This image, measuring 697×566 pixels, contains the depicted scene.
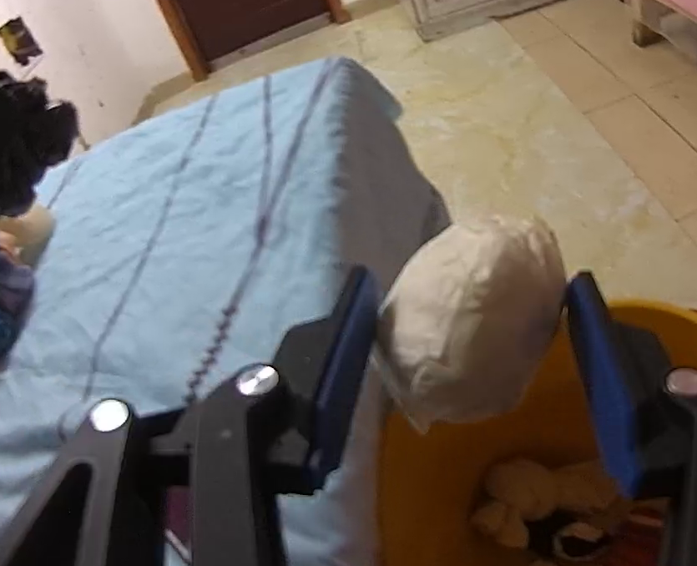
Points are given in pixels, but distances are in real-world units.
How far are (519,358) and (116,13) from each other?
2831 mm

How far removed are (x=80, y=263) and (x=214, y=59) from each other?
2563mm

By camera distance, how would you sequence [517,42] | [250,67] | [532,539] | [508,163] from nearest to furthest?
[532,539] < [508,163] < [517,42] < [250,67]

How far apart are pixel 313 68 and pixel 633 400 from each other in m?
0.342

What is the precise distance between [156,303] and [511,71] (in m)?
1.633

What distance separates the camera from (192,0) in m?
2.274

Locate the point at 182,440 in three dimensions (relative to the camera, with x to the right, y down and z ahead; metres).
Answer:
(-0.029, 0.027, 0.081)

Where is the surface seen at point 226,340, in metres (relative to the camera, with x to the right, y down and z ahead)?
(-0.053, 0.026, 0.219)

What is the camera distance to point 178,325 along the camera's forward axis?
236 mm

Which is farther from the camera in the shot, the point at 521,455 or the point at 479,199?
the point at 479,199

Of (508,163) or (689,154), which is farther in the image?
(508,163)

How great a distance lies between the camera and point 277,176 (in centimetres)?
27.4

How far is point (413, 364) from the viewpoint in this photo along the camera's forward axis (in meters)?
0.099

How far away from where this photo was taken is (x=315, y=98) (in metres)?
0.320

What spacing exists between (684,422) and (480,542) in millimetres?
362

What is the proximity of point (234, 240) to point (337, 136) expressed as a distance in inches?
3.41

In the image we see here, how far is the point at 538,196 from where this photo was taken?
1.187 m

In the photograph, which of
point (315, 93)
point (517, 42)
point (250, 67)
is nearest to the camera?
point (315, 93)

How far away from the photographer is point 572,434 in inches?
14.94

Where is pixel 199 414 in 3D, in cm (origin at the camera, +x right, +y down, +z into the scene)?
(-2.5, 2.2, 8.1)

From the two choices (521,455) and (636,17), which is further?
(636,17)

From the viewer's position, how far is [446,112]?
155.4 cm

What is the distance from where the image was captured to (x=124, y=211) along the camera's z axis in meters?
0.328
